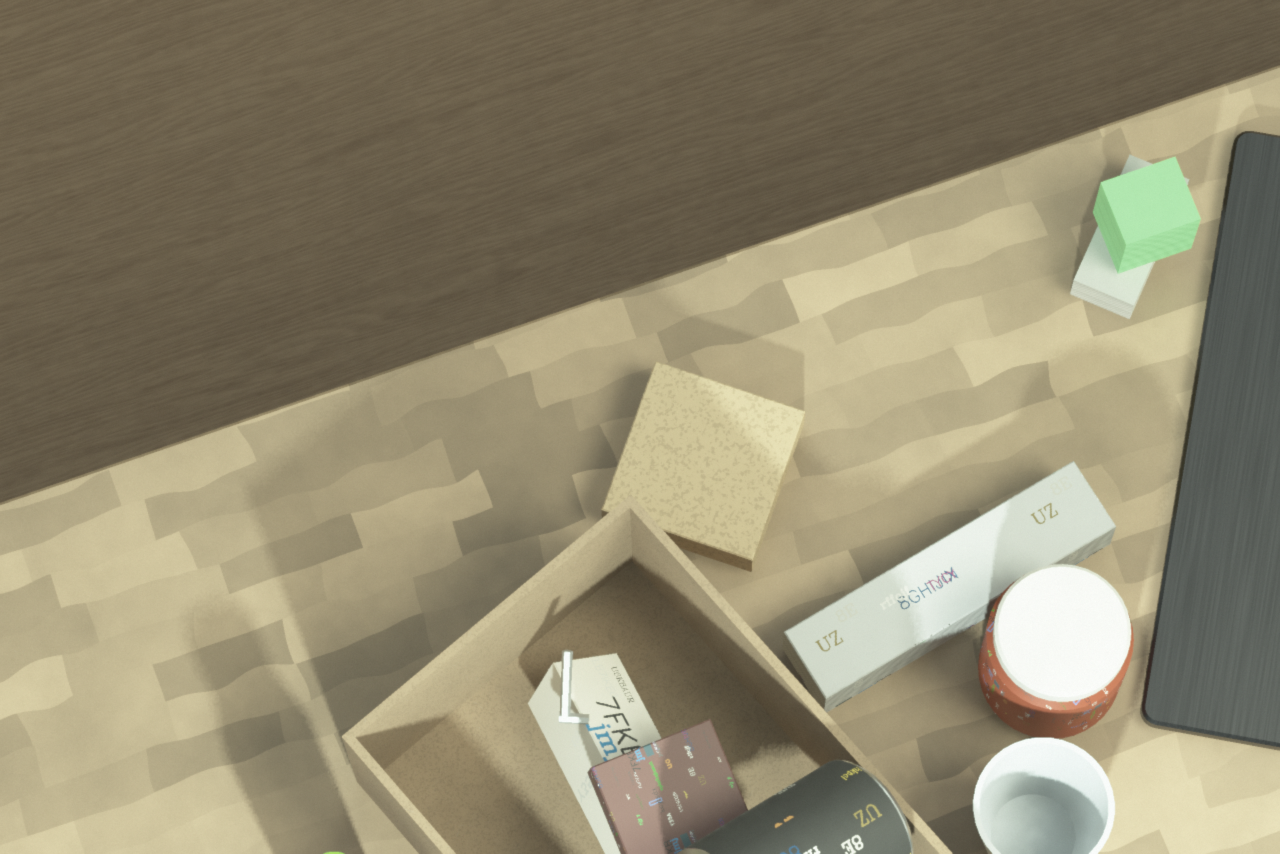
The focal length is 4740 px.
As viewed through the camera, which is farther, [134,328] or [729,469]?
[134,328]

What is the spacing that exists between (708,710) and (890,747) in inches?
4.01

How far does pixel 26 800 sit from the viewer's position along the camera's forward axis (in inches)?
102.24

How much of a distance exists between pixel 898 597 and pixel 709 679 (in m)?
0.116

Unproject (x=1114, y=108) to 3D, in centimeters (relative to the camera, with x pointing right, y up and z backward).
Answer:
(36.8, 24.7, -367.9)

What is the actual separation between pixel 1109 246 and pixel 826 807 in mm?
398

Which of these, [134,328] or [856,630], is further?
[134,328]

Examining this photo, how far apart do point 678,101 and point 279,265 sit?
33.5cm

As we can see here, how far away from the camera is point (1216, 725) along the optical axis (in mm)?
2590

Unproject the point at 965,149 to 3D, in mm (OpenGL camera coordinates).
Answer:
(252, 215, -3671)

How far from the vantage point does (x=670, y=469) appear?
2.615 meters

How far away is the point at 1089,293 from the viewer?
265.4 centimetres

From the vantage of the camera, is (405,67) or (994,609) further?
(405,67)

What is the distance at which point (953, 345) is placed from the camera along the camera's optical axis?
104.81 inches

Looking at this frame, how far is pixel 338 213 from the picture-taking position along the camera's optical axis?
3.662 m

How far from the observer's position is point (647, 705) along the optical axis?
260.5cm

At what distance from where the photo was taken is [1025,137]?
367.3cm
